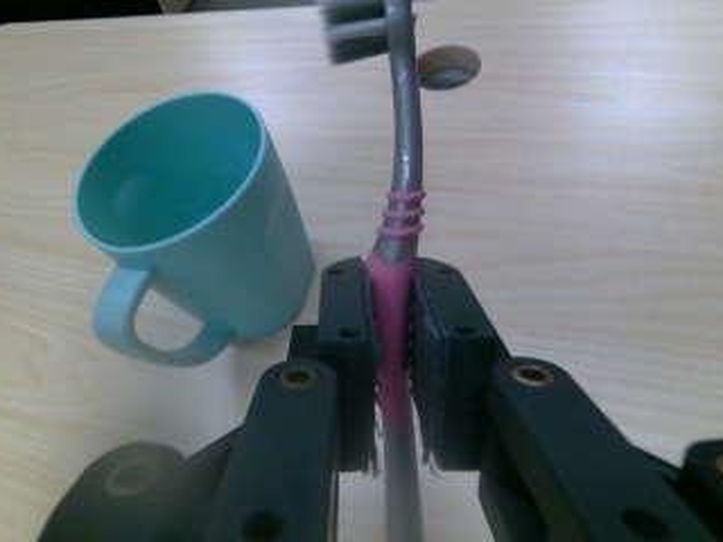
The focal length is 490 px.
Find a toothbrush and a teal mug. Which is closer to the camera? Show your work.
Toothbrush: at (371, 25), depth: about 9.4 cm
Teal mug: at (188, 211), depth: about 26.3 cm
Depths: 9.4 < 26.3
Closer to the camera: toothbrush
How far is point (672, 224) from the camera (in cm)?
24.5
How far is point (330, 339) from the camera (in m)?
0.077
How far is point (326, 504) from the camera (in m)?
0.049
